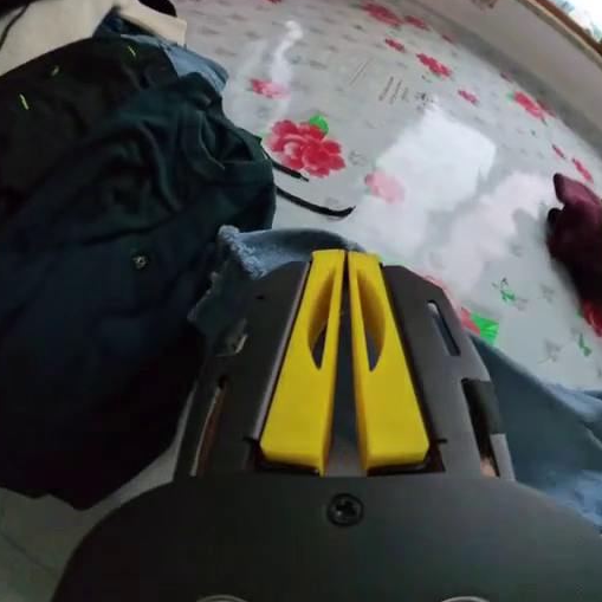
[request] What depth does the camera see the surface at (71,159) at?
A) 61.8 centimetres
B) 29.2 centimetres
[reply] B) 29.2 centimetres
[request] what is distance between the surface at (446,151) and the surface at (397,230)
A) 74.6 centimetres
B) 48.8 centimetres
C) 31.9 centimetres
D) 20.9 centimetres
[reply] C) 31.9 centimetres
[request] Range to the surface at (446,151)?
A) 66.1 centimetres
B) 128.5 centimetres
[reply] A) 66.1 centimetres
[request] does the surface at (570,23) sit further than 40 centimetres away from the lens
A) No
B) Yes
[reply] B) Yes
